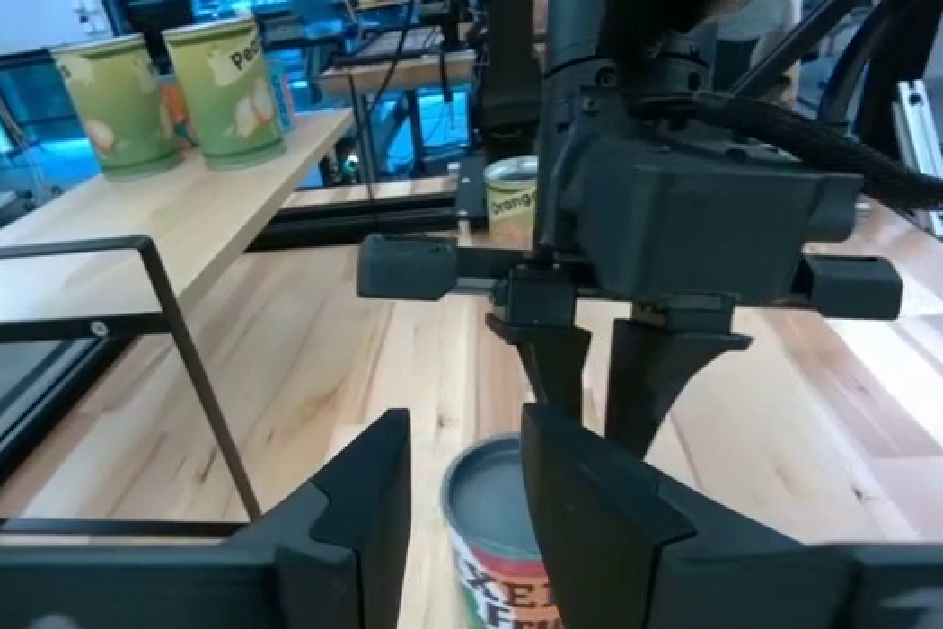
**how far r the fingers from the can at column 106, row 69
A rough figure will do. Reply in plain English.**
Straight-line range from the fingertips to the can at column 106, row 69: 44 cm.

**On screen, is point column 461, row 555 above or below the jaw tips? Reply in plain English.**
In the photo, point column 461, row 555 is below the jaw tips.

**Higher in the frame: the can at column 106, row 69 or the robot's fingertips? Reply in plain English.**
The can at column 106, row 69 is higher in the frame.

